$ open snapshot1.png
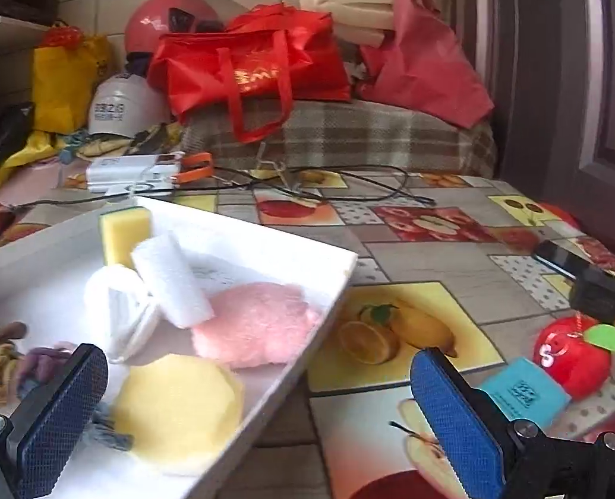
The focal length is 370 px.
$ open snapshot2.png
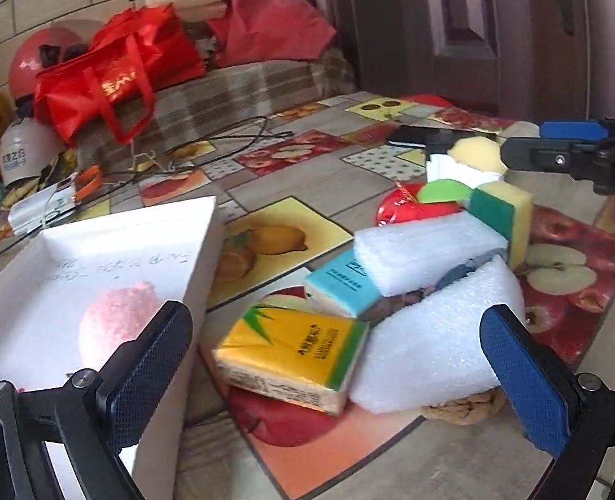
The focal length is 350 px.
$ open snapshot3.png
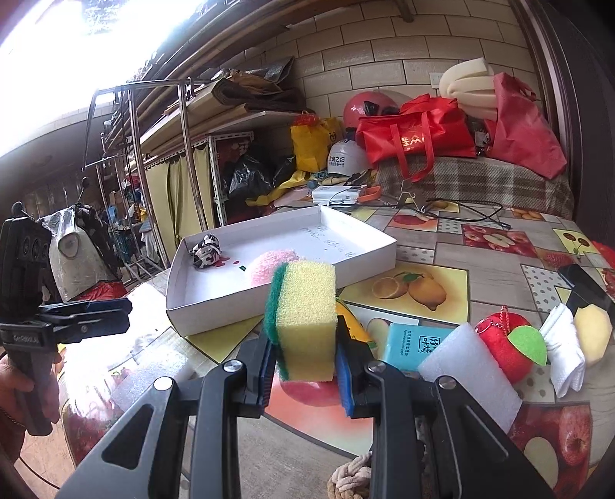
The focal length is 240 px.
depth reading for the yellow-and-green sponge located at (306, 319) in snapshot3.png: 0.089 meters
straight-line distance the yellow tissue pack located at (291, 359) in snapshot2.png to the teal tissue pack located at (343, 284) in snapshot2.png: 0.064 meters
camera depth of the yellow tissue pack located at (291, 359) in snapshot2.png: 0.172 meters
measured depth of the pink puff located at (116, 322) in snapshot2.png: 0.188 meters
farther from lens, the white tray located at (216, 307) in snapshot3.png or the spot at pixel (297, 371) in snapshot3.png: the white tray located at (216, 307) in snapshot3.png
